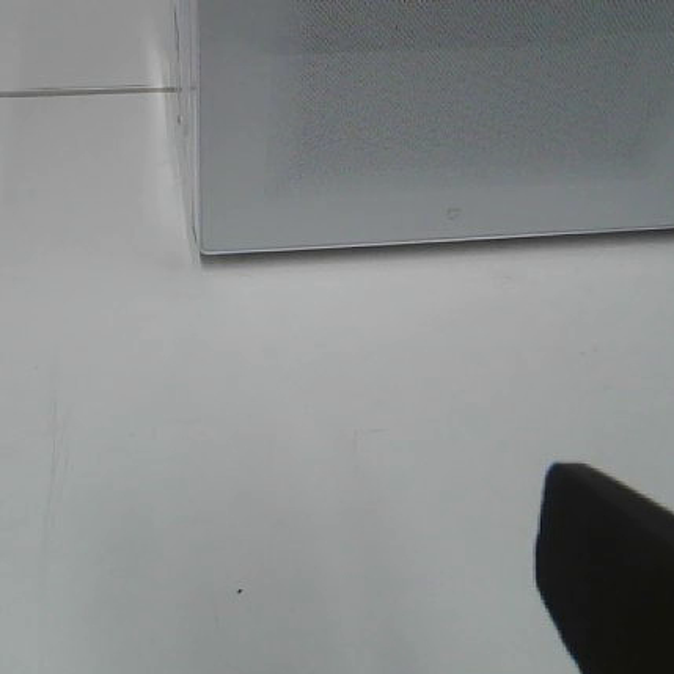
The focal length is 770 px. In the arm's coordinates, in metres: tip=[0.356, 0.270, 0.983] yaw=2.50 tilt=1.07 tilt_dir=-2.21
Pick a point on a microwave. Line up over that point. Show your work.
Microwave: at (344, 121)
Spot straight below the gripper: below the image
Offset right in the image ≈ 0.067 m
Offset up in the image ≈ 0.347 m
Image right, in the arm's axes = (cos(yaw), sin(yaw)) = (cos(2.50), sin(2.50)) = (-0.801, 0.598)
Image up, in the arm's axes = (-sin(yaw), cos(yaw)) = (-0.598, -0.801)
Move = offset right × image right + offset up × image up = 0.067 × (-0.801, 0.598) + 0.347 × (-0.598, -0.801) = (-0.261, -0.238) m
Goal = tip + move = (0.356, 0.270) + (-0.261, -0.238) = (0.095, 0.032) m
Length of the move = √((-0.261)² + (-0.238)²) = 0.353 m
Lined up to begin with (within 0.02 m)? 0.353 ≥ 0.02, so no
